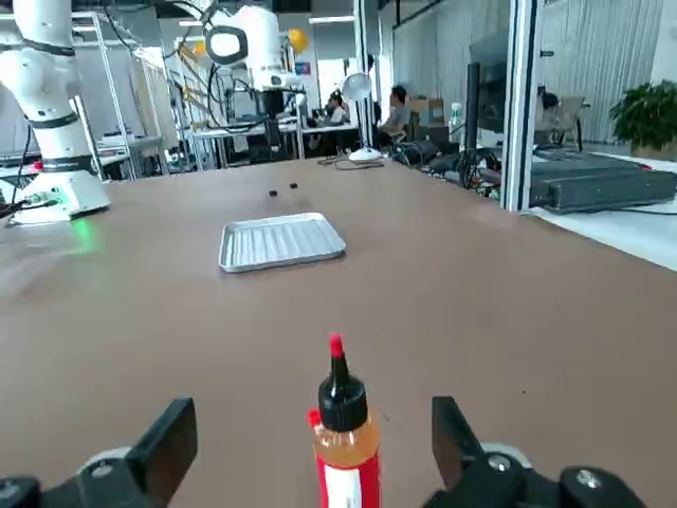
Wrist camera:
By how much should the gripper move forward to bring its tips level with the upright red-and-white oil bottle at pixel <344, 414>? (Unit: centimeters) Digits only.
2.6

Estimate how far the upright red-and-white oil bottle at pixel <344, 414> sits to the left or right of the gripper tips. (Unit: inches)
right 0.4

